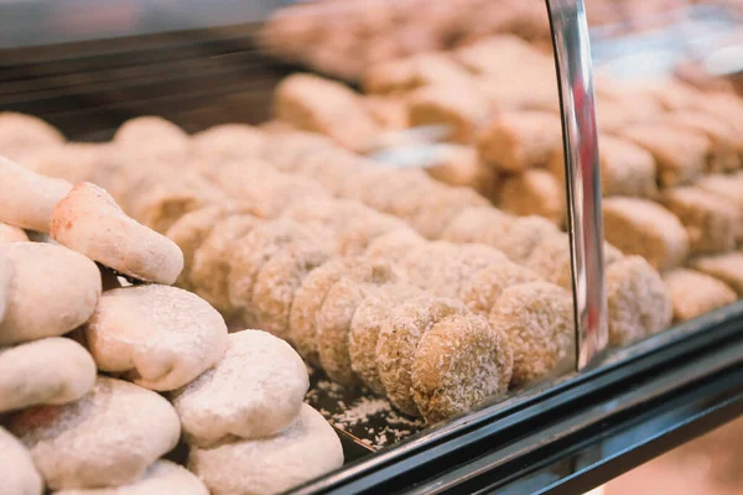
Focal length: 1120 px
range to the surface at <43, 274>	526 mm
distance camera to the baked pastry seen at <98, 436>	513 mm
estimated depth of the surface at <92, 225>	557 mm
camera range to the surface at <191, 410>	549 mm
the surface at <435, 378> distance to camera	629 mm
